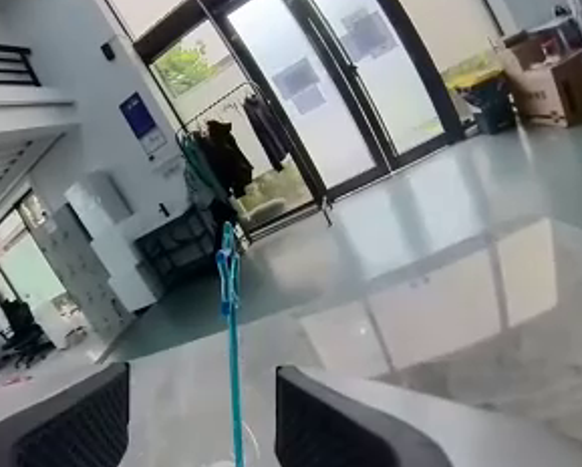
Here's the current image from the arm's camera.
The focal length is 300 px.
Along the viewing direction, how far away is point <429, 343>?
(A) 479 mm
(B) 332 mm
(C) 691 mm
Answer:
(B)
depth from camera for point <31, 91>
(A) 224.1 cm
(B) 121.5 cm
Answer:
(A)
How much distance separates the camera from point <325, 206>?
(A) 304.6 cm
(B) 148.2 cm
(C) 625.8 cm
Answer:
(A)
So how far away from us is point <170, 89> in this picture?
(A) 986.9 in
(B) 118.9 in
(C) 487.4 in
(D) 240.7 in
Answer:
(B)
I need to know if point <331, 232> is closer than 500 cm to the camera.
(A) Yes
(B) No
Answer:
(A)
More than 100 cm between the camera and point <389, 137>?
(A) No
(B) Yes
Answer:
(B)
